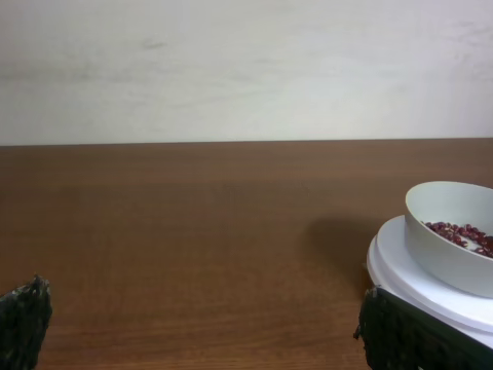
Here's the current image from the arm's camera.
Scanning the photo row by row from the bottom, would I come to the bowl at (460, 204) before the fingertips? No.
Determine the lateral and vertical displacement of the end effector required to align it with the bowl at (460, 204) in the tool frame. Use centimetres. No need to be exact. Right 24 centimeters, then down 9 centimeters.
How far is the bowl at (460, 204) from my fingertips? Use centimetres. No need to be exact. About 34 centimeters.
